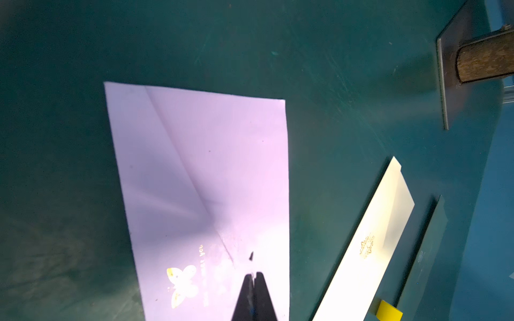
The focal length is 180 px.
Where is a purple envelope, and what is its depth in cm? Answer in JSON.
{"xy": [200, 155], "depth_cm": 11.2}
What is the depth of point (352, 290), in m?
0.218
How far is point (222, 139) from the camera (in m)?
0.117
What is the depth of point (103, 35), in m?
0.084
